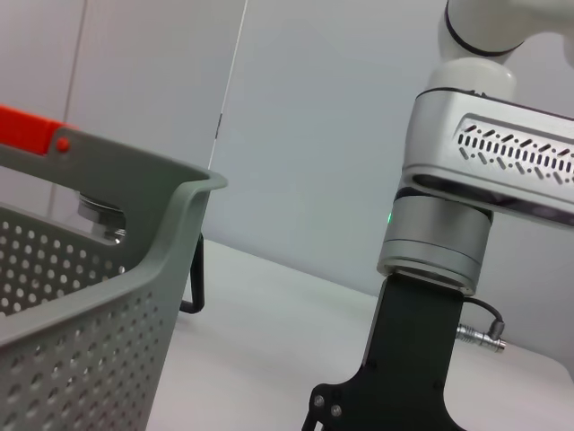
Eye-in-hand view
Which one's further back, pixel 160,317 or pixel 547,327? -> Pixel 547,327
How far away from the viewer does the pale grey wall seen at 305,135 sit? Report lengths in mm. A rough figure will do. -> 861 mm
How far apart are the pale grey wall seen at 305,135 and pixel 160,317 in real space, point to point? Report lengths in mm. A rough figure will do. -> 627 mm
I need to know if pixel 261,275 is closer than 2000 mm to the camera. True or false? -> True
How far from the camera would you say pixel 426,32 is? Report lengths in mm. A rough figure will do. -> 789 mm
